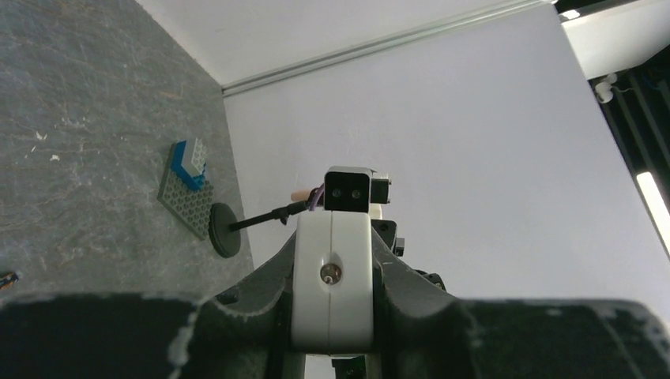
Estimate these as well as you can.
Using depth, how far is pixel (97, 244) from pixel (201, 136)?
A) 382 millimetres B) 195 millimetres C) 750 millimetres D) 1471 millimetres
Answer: A) 382 millimetres
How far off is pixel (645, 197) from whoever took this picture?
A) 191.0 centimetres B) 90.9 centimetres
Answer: A) 191.0 centimetres
